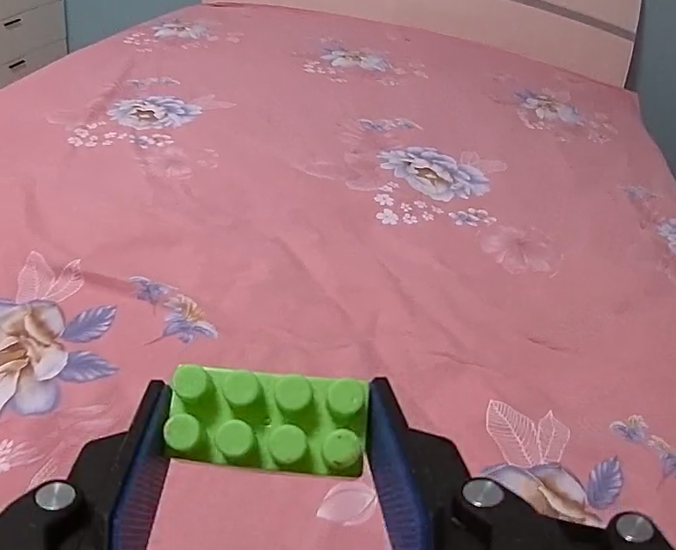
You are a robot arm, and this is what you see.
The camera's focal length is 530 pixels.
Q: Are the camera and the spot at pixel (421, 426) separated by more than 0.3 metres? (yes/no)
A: yes
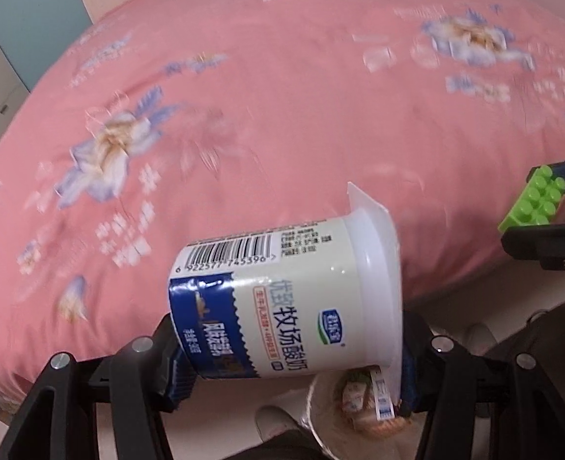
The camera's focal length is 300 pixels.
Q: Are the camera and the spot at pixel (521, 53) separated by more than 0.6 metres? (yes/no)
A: no
